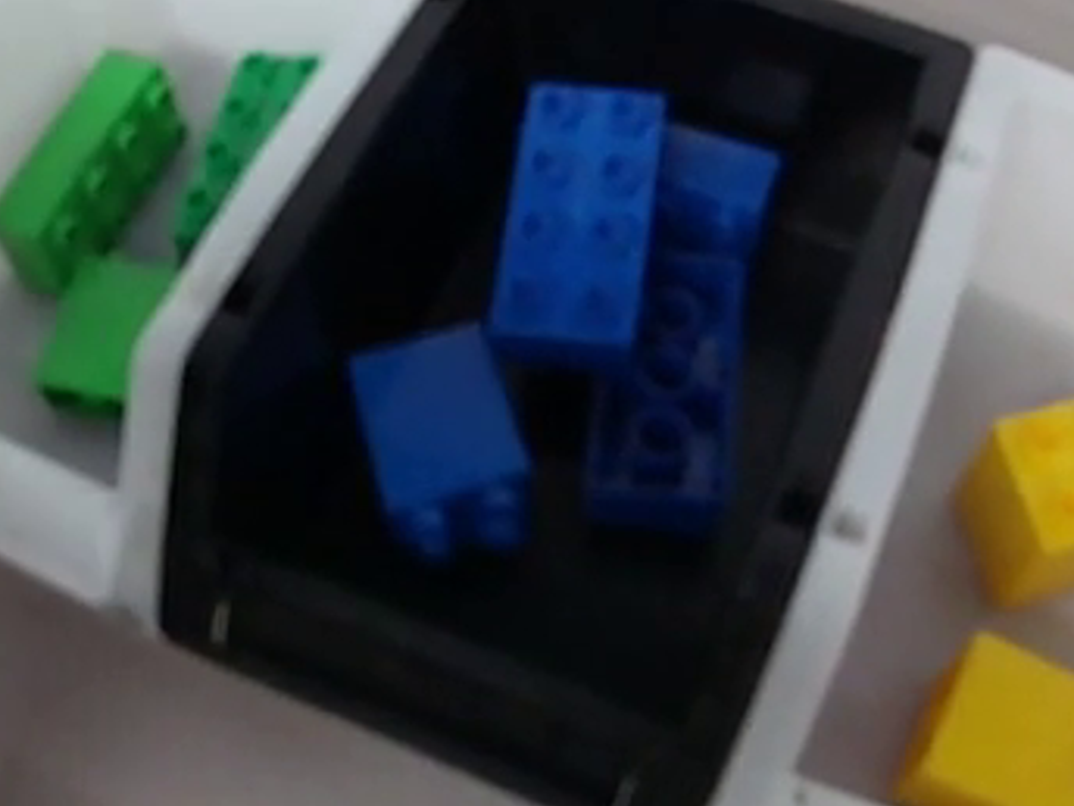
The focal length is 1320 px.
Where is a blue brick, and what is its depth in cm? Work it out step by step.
Pixel: (585, 185)
Edge pixels: (511, 214), (646, 236)
Size in pixels = √((646 − 511)² + (236 − 214)²) = 137 px
Real size ≈ 3.0 cm
Depth = focal length × real size ÷ size in pixels = 1320 × 3.0 ÷ 137 = 28.9 cm
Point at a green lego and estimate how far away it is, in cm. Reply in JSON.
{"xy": [117, 132], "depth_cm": 32.2}
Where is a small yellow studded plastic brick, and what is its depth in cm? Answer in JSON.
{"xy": [1059, 504], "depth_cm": 26.4}
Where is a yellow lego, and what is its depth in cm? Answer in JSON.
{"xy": [1016, 754], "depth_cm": 25.1}
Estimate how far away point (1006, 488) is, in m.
0.274
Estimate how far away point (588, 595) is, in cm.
29.7
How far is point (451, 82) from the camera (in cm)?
28.4
